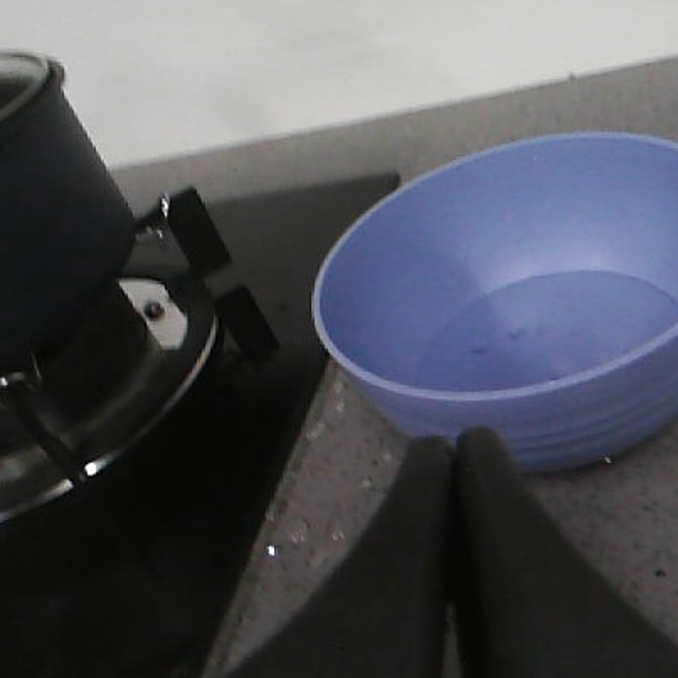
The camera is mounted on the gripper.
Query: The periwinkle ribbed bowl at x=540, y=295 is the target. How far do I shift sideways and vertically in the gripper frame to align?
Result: It's 0.038 meters to the right and 0.062 meters down.
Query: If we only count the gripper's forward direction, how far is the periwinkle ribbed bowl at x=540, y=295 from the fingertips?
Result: 0.226 meters from the fingertips.
